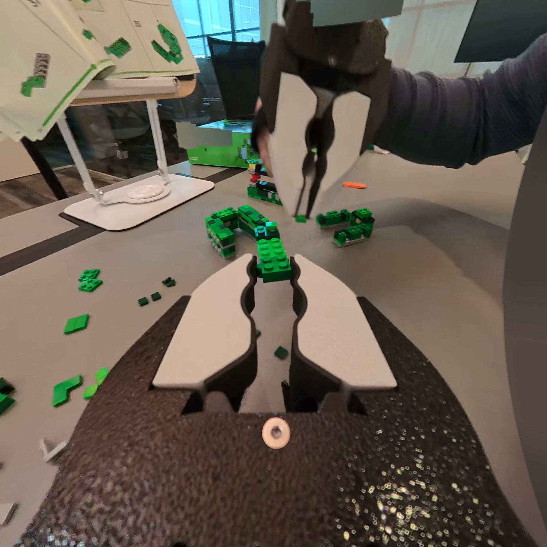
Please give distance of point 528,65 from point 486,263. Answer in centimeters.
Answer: 20.2 cm
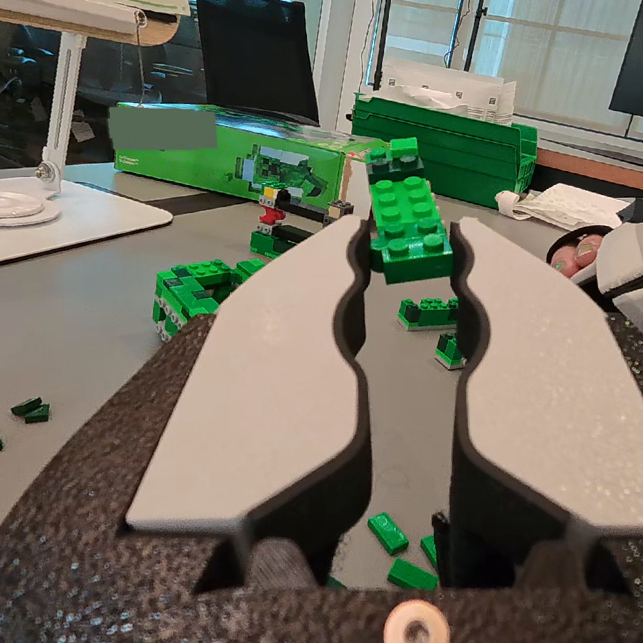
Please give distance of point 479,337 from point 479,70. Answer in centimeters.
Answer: 479.8 cm
